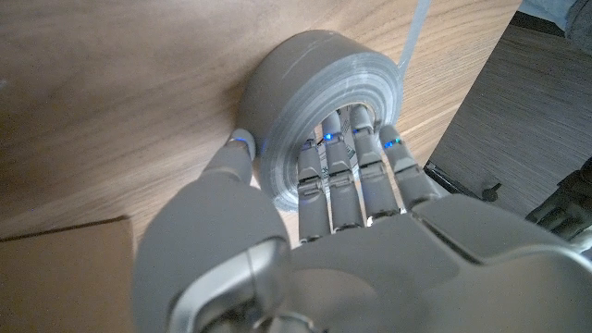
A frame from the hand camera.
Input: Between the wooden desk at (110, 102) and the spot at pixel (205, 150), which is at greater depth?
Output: the spot at pixel (205, 150)
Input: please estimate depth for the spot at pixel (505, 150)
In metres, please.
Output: roughly 1.290 metres
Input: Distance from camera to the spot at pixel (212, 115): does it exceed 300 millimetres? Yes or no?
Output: no
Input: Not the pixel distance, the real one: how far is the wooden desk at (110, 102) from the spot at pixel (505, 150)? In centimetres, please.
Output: roughly 184.4 centimetres
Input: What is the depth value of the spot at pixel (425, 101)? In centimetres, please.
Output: roughly 30.2 centimetres
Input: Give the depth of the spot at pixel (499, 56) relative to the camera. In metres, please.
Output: roughly 1.145 metres
